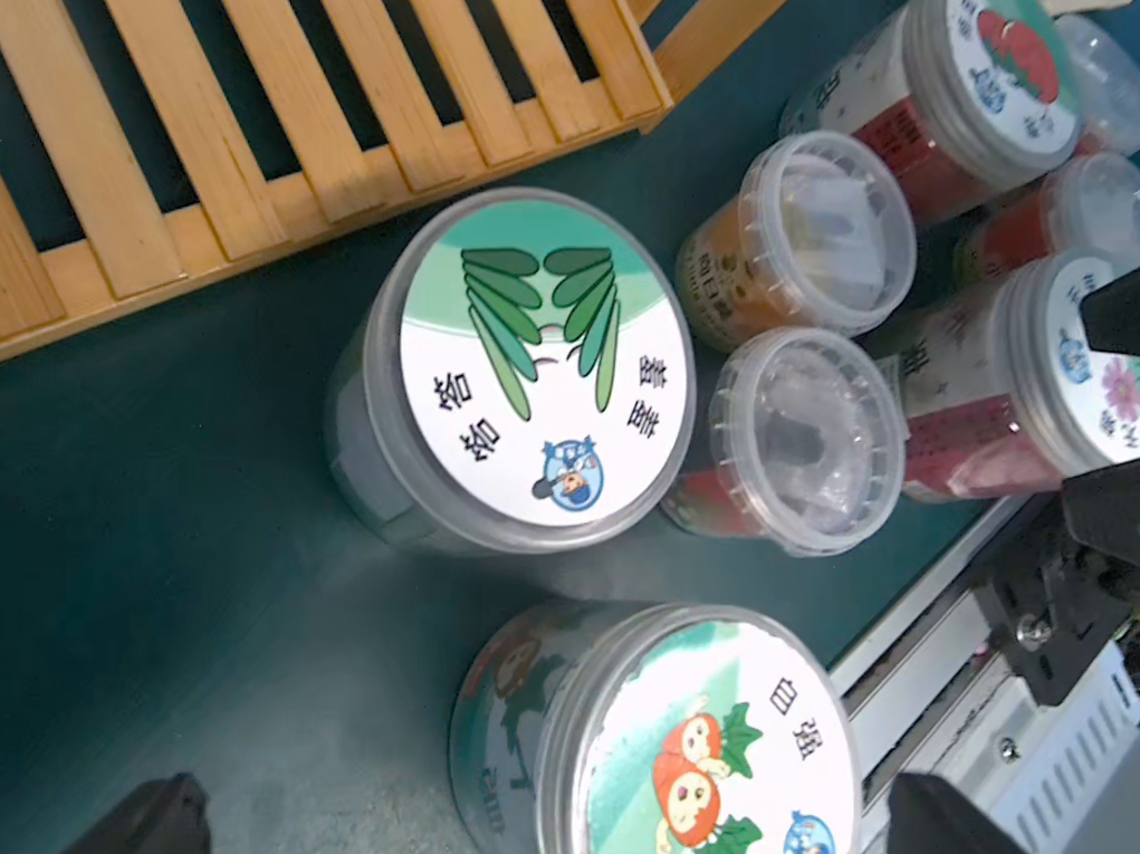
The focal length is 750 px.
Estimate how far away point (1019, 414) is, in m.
0.268
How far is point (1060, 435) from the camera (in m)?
0.261
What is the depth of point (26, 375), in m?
0.205
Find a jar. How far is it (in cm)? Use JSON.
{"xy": [509, 394], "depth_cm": 17.2}
